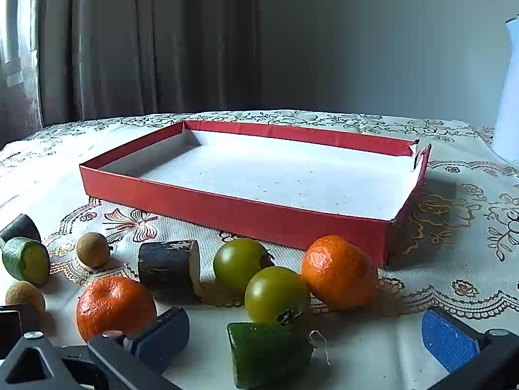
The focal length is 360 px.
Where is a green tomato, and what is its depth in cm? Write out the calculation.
Location: (276, 293)
Opposite edges: (245, 293), (310, 297)
Apparent size = sqrt((310 - 245)**2 + (297 - 293)**2) = 65 px
Actual size ~ 3.4 cm
Depth = focal length * actual size / apparent size = 360 * 3.4 / 65 = 18.8 cm
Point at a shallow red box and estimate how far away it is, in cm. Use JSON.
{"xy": [209, 173], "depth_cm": 37.7}
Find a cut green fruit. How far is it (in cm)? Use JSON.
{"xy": [265, 352], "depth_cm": 15.0}
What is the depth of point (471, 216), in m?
0.310
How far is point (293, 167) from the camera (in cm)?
39.1
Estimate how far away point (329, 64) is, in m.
1.169
